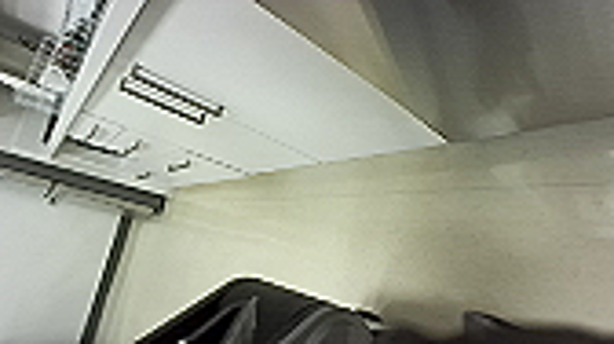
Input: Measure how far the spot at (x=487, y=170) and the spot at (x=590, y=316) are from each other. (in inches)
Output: about 14.3 inches
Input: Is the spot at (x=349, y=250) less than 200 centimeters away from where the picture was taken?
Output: yes
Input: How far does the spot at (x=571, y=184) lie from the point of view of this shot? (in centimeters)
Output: about 71.5 centimeters
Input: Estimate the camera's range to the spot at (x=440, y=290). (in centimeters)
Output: about 83.7 centimeters
